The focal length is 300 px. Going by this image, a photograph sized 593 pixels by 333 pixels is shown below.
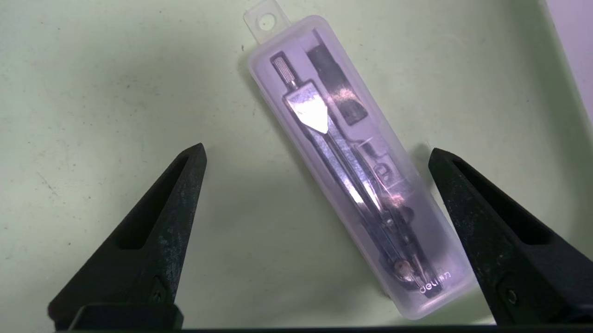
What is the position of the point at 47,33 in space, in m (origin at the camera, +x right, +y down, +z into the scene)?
(-0.109, -0.059, 0.129)

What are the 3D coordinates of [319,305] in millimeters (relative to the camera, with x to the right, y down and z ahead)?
(10, 61, 133)

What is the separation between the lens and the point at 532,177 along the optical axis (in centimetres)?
12.9

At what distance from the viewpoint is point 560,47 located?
0.126 metres

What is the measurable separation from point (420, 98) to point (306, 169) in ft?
0.190

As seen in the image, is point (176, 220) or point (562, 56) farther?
point (562, 56)

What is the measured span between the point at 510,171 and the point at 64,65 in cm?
20.1

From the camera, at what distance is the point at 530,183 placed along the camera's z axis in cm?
12.9

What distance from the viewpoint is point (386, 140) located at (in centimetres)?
11.7

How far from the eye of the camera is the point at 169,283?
0.083 m

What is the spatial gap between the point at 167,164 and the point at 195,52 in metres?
0.050

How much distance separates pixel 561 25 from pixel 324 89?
4.29 inches

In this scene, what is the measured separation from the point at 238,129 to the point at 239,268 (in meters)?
0.061

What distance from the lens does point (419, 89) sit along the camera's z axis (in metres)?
0.128

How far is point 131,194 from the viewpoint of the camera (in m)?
0.132

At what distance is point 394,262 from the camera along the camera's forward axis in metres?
0.120

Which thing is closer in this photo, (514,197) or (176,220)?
(176,220)

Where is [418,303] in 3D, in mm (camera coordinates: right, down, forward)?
(50, 55, 122)

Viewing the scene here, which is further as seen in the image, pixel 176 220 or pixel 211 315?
pixel 211 315

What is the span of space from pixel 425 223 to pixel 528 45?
8.9 centimetres

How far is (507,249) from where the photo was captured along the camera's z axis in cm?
7.6
